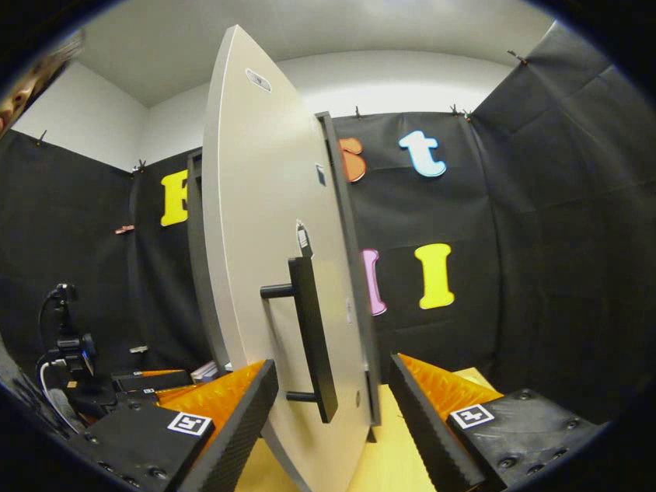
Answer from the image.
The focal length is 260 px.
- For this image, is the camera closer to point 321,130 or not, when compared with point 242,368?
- no
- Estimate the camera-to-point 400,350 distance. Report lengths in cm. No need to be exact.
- 94cm
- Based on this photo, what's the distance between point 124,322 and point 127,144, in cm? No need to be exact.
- 126cm
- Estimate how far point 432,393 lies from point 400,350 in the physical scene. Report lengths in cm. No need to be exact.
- 99cm
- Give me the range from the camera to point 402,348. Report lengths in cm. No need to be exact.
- 94cm
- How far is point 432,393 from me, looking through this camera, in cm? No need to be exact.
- 9cm
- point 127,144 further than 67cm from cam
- yes
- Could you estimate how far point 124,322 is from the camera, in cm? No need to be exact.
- 89cm
